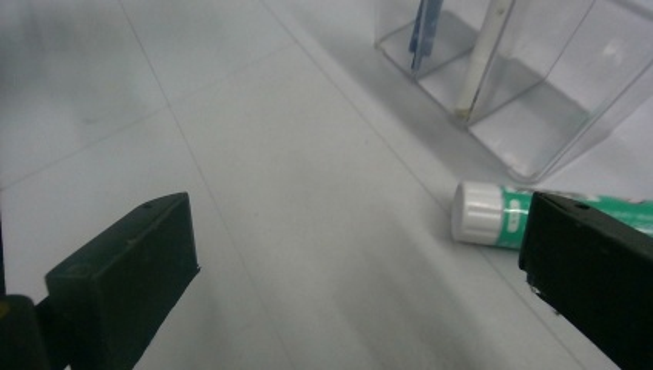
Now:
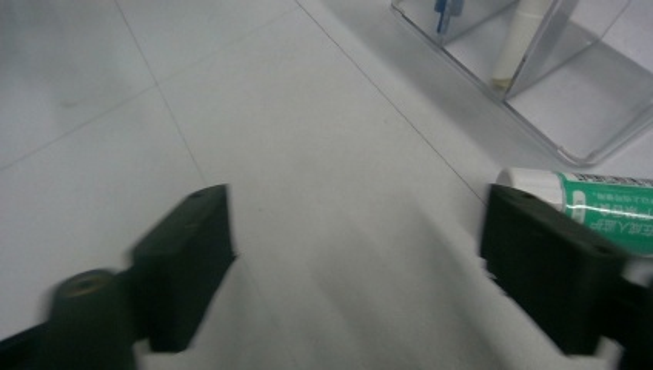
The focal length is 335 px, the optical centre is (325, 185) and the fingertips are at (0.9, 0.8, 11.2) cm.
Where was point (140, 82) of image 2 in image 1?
[154, 103]
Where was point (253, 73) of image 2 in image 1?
[254, 98]
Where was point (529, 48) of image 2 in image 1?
[480, 83]
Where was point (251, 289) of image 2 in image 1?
[246, 281]
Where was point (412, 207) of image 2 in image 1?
[386, 214]
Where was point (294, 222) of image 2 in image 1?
[286, 225]
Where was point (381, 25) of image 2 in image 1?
[365, 61]
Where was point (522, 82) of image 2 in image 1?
[479, 112]
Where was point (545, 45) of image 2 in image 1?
[494, 81]
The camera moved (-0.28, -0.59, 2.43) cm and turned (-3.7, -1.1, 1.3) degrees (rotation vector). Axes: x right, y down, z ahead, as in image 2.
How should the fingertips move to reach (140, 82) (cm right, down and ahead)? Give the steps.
Same point in image 1: (154, 103)
Lens distortion: small
Corrected for the turn = (154, 103) rotated by (3.7, 1.1, -1.3) degrees = (157, 84)
Shift in x = 157 - 140 = 17 px
Pixels from centre = 157 - 325 = -168 px
Depth = (focal length * move right - pixels from centre * move ahead) / shift = (335 * (-0.28) - (-168) * 2.43) / 17 = (-93.8 - (-408.24)) / 17 = 314.44 / 17 = 18.5 cm
Right of the camera = (x - centre x) * depth / focal length = (140 - 325) * 18.5 / 335 = -10.2 cm
Down from the camera = (y - centre y) * depth / focal length = (82 - 185) * 18.5 / 335 = -5.7 cm
From the fingertips = (right, down, depth) - fingertips = (-10.2, -5.7, 18.5) - (0.9, 0.8, 11.2) = (-11.1, -6.5, 7.3) cm
Between the fingers? no
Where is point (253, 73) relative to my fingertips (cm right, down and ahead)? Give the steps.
Same point in image 1: (254, 98)
Lens distortion: small
Corrected for the turn = (254, 98) rotated by (3.7, 1.1, -1.3) degrees = (257, 76)
Shift in x = 257 - 253 = 4 px, too small to triangulate
Depth by eye ~ 17.5 cm
Right of the camera = (x - centre x) * depth / focal length = (253 - 325) * 17.5 / 335 = -3.8 cm
Down from the camera = (y - centre y) * depth / focal length = (73 - 185) * 17.5 / 335 = -5.9 cm
From the fingertips = (right, down, depth) - fingertips = (-3.8, -5.9, 17.5) - (0.9, 0.8, 11.2) = (-4.7, -6.7, 6.3) cm
Between the fingers? no
